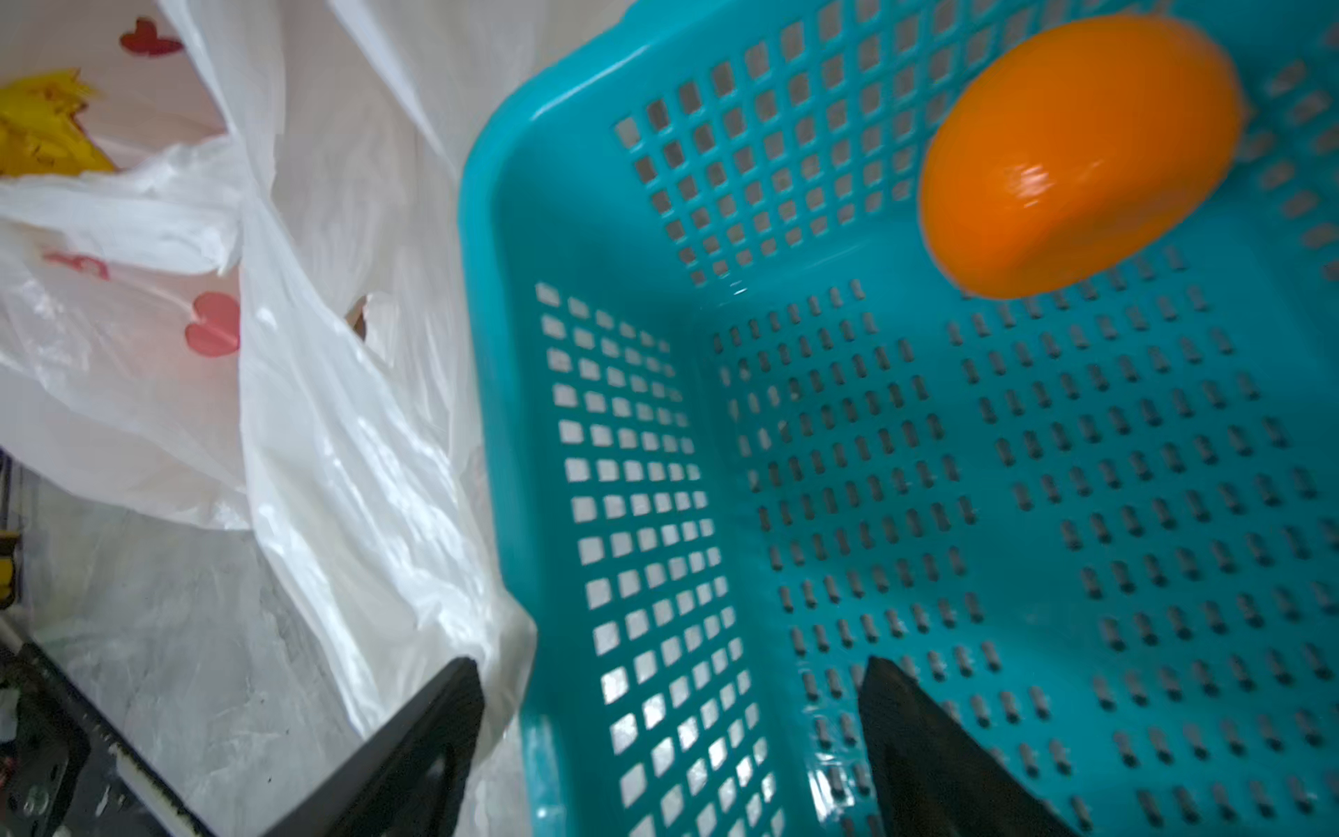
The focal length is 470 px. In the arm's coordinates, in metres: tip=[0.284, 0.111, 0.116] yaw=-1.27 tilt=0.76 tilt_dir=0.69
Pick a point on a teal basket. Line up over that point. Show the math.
Teal basket: at (816, 463)
Where the gripper would land: (752, 612)
Gap right in the image ≈ 0.027 m
Gap up in the image ≈ 0.053 m
Image right, in the arm's axes = (cos(yaw), sin(yaw)) = (cos(-1.27), sin(-1.27)) = (0.296, -0.955)
Image up, in the arm's axes = (-sin(yaw), cos(yaw)) = (0.955, 0.296)
Move = gap right · image right + gap up · image up = 0.027 · (0.296, -0.955) + 0.053 · (0.955, 0.296) = (0.059, -0.010) m
Goal = tip + move = (0.284, 0.111) + (0.059, -0.010) = (0.343, 0.101) m
Length of the move = √(0.059² + (-0.010)²) = 0.060 m
Lined up to begin with (within 0.02 m)? 0.060 ≥ 0.02, so no
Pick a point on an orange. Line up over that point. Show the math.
Orange: at (1085, 144)
Where the gripper would land: (752, 612)
Gap right in the image ≈ 0.099 m
Gap up in the image ≈ 0.117 m
Image right, in the arm's axes = (cos(yaw), sin(yaw)) = (cos(-1.27), sin(-1.27)) = (0.296, -0.955)
Image up, in the arm's axes = (-sin(yaw), cos(yaw)) = (0.955, 0.296)
Move = gap right · image right + gap up · image up = 0.099 · (0.296, -0.955) + 0.117 · (0.955, 0.296) = (0.141, -0.060) m
Goal = tip + move = (0.284, 0.111) + (0.141, -0.060) = (0.425, 0.051) m
Length of the move = √(0.141² + (-0.060)²) = 0.153 m
Lined up to begin with (within 0.02 m)? 0.153 ≥ 0.02, so no
